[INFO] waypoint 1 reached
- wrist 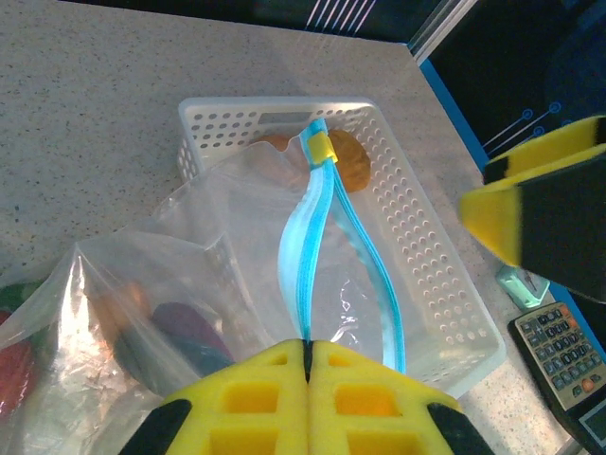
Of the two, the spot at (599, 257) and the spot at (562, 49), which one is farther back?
spot at (562, 49)
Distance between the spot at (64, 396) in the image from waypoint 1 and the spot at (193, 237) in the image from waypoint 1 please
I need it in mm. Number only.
171
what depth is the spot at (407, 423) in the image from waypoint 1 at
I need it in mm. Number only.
58
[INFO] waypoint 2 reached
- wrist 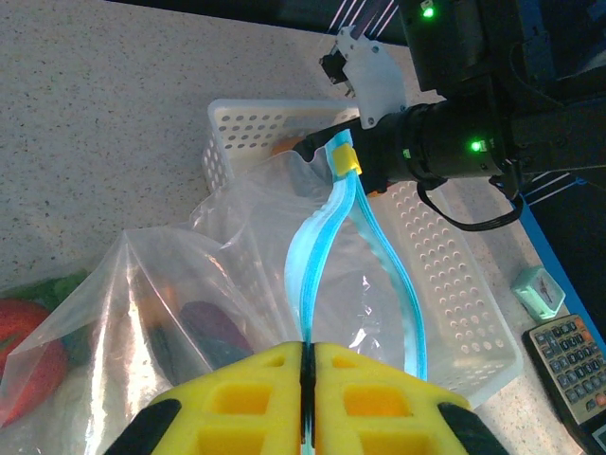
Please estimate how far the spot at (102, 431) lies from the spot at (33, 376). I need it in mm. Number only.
61
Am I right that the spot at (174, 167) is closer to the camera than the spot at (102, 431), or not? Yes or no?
no
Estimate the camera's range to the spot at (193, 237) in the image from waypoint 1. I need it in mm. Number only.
379
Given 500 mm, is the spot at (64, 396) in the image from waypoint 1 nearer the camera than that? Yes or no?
yes
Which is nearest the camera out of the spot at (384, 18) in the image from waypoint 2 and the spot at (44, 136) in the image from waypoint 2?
spot at (44, 136) in the image from waypoint 2
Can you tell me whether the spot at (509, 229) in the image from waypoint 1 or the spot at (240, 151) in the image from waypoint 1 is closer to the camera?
spot at (509, 229) in the image from waypoint 1
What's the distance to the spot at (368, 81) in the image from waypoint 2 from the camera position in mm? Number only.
298
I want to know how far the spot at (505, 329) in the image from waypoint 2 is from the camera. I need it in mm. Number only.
384
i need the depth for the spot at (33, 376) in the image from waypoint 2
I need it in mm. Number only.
251
